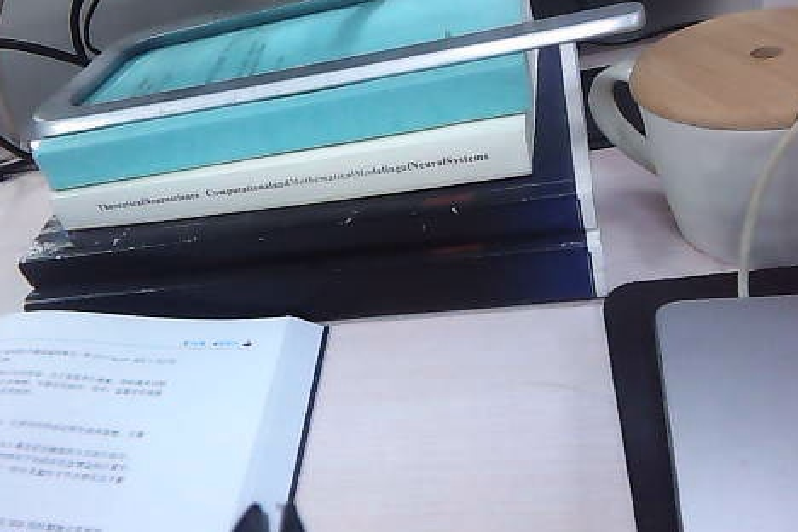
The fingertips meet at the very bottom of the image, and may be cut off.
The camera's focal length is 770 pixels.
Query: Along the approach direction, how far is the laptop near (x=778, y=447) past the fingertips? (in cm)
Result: 9.9
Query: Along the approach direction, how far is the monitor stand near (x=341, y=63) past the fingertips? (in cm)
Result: 30.0
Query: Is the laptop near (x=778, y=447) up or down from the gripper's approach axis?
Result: down
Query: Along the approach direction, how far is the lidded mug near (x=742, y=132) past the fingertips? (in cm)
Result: 20.3
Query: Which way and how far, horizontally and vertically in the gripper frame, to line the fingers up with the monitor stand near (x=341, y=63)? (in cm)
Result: 0.2 left, then 5.5 down
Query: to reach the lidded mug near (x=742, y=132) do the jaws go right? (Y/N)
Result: Y
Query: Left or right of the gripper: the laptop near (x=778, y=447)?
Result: right
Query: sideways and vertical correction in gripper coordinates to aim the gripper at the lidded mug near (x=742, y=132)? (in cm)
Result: 15.0 right, then 4.4 down
